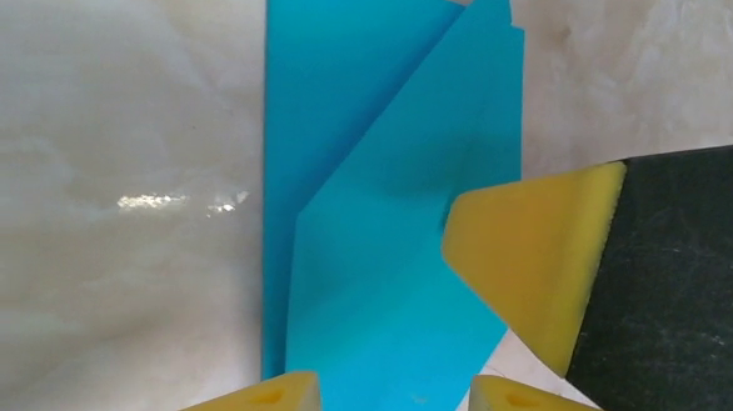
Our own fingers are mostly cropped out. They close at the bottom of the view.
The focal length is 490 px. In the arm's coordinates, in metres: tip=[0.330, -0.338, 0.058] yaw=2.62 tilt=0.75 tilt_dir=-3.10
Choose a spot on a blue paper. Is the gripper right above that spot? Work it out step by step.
Blue paper: pixel (393, 332)
Going straight down, the gripper lands at: (294, 339)
Gap right in the picture ≈ 0.031 m
Gap up in the picture ≈ -0.004 m
Picture right, in the arm's axes = (cos(yaw), sin(yaw)) = (cos(2.62), sin(2.62)) = (-0.867, 0.498)
Picture up, in the arm's axes = (-sin(yaw), cos(yaw)) = (-0.498, -0.867)
Move = gap right × picture right + gap up × picture up = 0.031 × (-0.867, 0.498) + (-0.004) × (-0.498, -0.867) = (-0.025, 0.019) m
New position = tip + move = (0.330, -0.338) + (-0.025, 0.019) = (0.305, -0.319) m
Distance to move = √((-0.025)² + 0.019²) = 0.031 m
Lined up (within 0.02 m)? 0.031 ≥ 0.02, so no
